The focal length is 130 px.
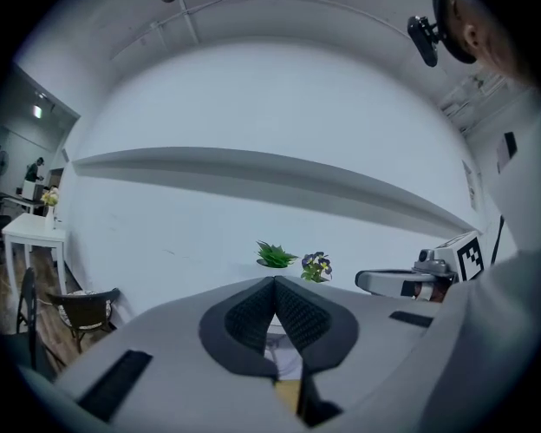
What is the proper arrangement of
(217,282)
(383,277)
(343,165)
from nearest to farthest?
1. (383,277)
2. (343,165)
3. (217,282)

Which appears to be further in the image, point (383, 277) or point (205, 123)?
point (205, 123)

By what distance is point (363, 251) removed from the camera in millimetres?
569

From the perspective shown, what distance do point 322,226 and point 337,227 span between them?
81 mm

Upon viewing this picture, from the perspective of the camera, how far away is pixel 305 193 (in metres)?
0.599

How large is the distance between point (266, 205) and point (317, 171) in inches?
10.64

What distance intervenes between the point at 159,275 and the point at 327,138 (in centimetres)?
108.2

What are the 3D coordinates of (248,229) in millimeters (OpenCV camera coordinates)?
(-100, 59, 588)

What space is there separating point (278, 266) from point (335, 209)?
1.297ft

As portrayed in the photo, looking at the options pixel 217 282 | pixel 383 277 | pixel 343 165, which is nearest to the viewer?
pixel 383 277

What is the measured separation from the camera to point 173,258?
0.581m

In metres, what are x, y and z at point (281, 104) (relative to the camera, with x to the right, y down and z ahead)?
(0.047, -0.510, 0.485)

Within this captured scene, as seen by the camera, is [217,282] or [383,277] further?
[217,282]

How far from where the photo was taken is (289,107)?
0.482 metres

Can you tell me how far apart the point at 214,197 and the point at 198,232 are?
0.609ft

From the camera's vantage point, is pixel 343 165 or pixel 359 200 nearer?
pixel 343 165

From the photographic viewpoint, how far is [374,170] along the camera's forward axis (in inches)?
17.46

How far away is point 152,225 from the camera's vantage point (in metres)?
0.598

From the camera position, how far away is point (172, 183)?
0.616 meters

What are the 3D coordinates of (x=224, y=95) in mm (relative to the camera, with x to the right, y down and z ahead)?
(-234, -612, 503)

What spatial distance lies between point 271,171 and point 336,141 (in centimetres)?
31.7

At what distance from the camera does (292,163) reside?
0.498 meters

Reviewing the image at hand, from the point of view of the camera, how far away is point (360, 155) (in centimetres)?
45.1
